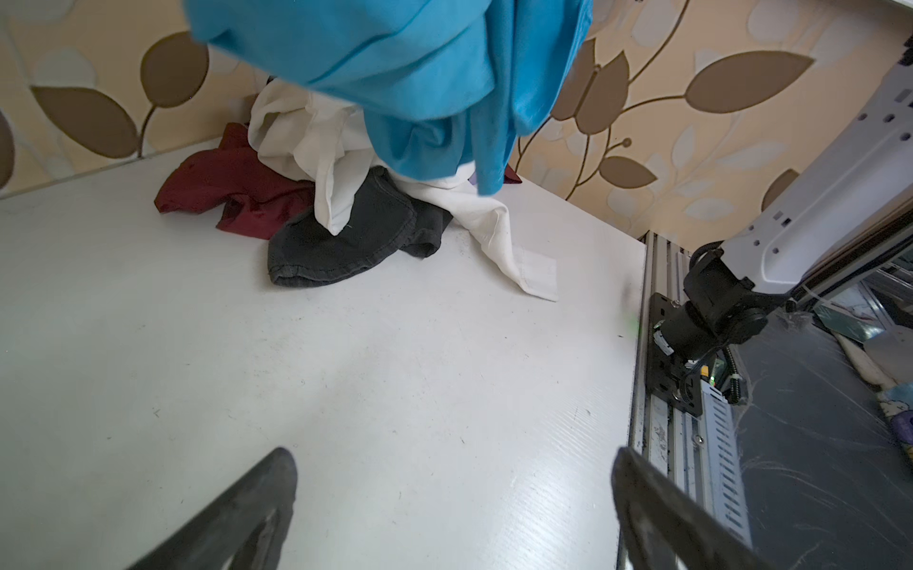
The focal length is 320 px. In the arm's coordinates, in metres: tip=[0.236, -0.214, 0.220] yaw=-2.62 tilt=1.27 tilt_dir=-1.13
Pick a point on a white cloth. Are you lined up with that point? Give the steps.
White cloth: pixel (309, 139)
Going straight down, the gripper lands at: (388, 566)
Gap right in the picture ≈ -0.143 m
Gap up in the picture ≈ 0.325 m
Picture right, in the arm's axes = (cos(yaw), sin(yaw)) = (cos(-2.62), sin(-2.62)) = (-0.867, -0.498)
Picture up, in the arm's axes = (-sin(yaw), cos(yaw)) = (0.498, -0.867)
Move = gap right · picture right + gap up · picture up = -0.143 · (-0.867, -0.498) + 0.325 · (0.498, -0.867) = (0.286, -0.211) m
Goal = tip + move = (0.236, -0.214) + (0.286, -0.211) = (0.522, -0.425) m
Distance to move = √(0.286² + (-0.211)²) = 0.355 m
Lined up (within 0.02 m)? 0.355 ≥ 0.02, so no
